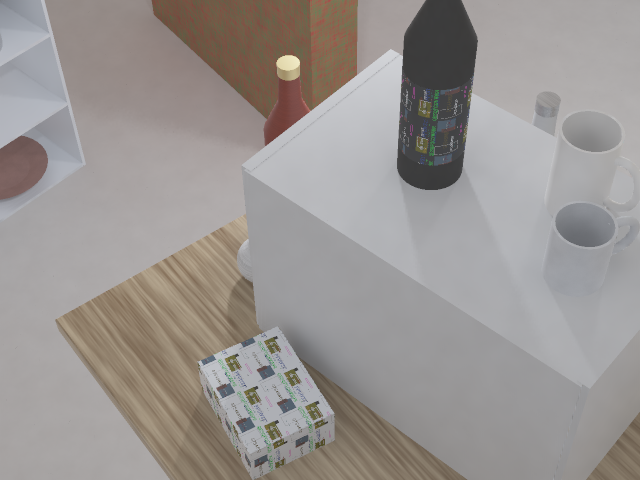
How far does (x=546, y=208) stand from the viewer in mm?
1206

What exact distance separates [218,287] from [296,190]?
0.350 m

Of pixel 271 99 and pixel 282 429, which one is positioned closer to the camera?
pixel 282 429

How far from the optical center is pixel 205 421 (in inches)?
54.76

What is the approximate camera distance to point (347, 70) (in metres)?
2.844

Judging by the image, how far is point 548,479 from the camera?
119.8 centimetres

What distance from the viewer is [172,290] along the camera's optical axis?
1533mm

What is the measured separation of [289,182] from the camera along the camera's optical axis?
4.062 feet

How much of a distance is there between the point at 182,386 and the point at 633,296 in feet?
1.993

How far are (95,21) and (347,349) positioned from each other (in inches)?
93.77

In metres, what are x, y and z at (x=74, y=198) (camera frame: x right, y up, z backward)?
(-0.669, 0.113, -2.936)

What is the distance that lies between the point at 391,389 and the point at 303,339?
5.87 inches

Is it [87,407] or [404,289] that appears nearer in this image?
[404,289]

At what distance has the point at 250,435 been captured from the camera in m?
1.301

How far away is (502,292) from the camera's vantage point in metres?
1.129

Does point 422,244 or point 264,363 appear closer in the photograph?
point 422,244

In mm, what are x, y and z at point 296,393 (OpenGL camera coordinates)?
(-29, -191, -1339)
